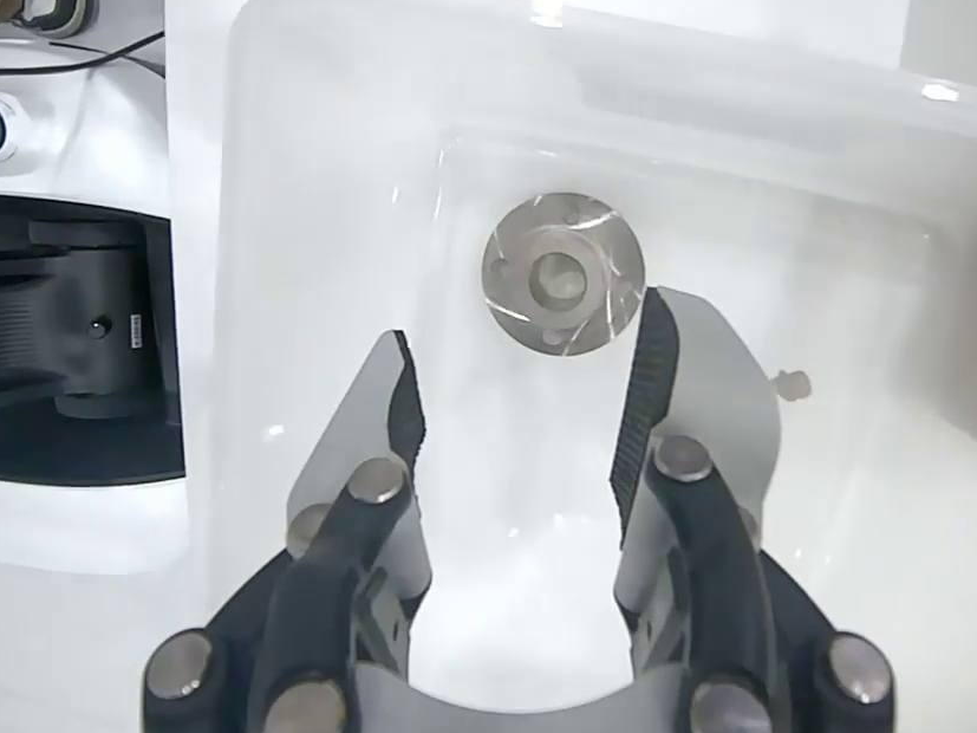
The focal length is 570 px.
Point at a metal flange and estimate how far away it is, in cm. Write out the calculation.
Pixel: (565, 274)
Opposite edges: (482, 274), (644, 274)
Apparent size = 644 − 482 = 162 px
Physical size ≈ 5.7 cm
Distance = focal length × physical size / apparent size = 570 × 5.7 / 162 = 20.1 cm
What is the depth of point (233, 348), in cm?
23.4
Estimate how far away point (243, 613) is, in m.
0.07
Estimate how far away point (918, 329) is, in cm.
19.3
